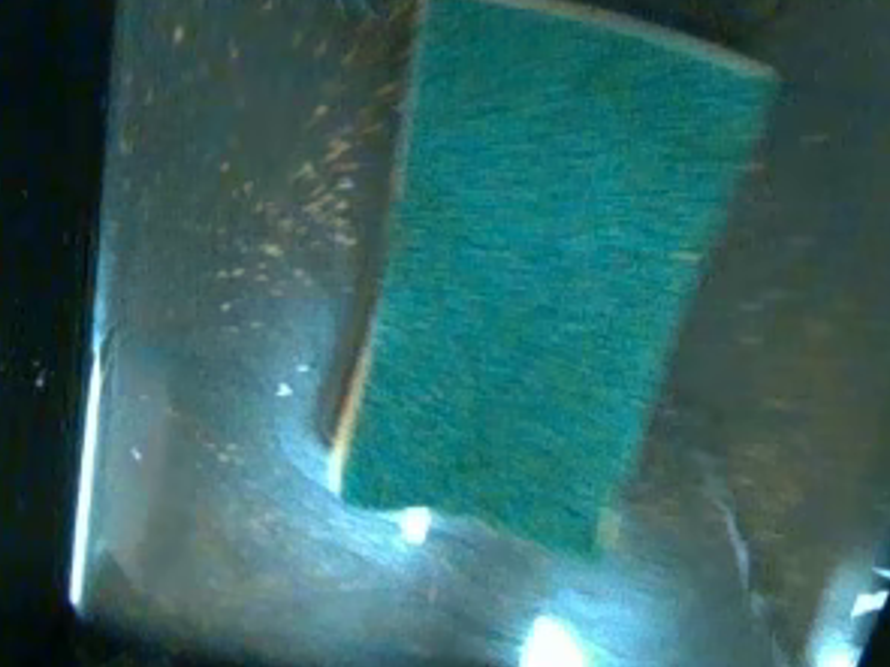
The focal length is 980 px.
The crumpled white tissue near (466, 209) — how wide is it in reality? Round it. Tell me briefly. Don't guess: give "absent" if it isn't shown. absent
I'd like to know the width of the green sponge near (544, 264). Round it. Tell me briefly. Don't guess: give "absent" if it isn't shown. About 5cm.
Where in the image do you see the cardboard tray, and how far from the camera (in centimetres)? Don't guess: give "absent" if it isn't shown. absent
